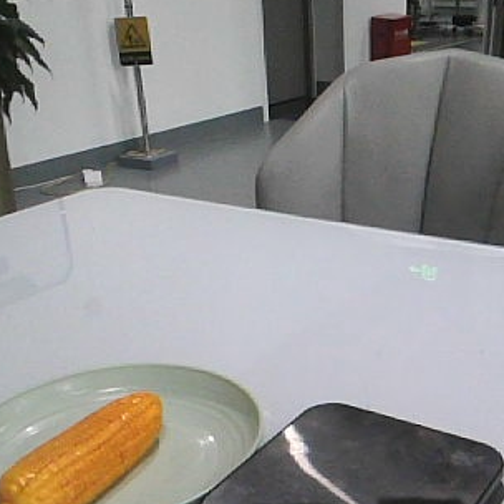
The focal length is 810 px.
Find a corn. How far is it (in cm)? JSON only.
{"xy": [73, 468], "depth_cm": 47.8}
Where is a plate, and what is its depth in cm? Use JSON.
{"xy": [209, 433], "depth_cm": 56.4}
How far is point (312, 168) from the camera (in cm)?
124.8
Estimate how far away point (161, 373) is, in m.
0.612
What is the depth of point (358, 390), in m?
0.632
